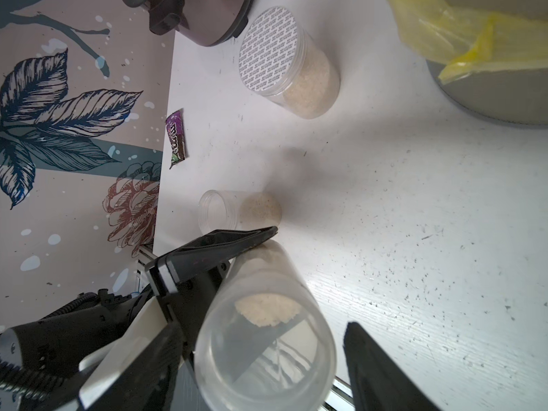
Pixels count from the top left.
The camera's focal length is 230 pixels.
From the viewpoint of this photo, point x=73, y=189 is 52.8 cm away.
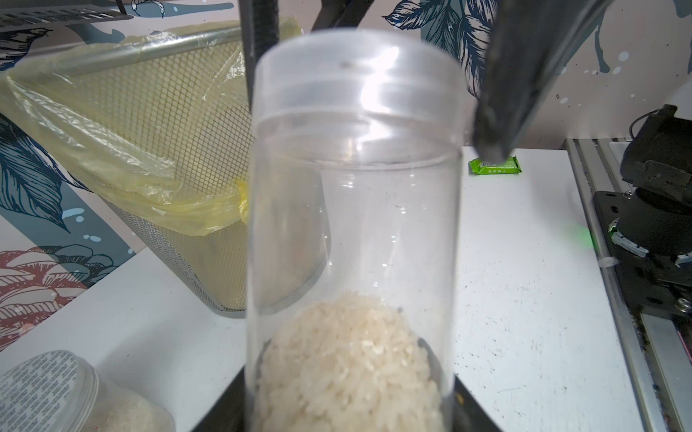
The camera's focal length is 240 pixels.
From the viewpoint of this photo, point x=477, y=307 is 27.9 cm away.
